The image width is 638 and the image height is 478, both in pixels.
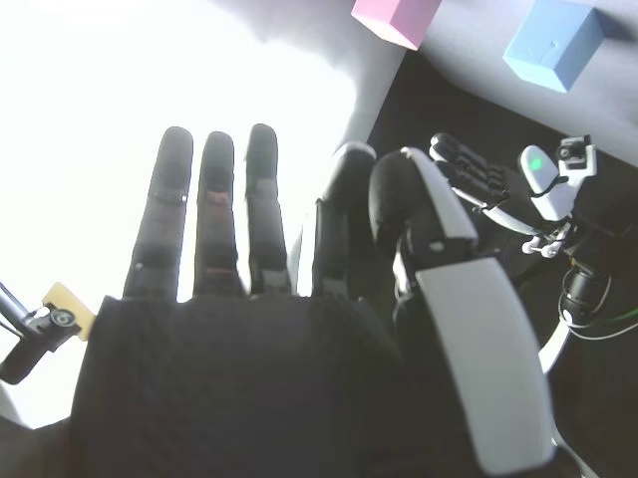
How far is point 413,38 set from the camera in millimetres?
367
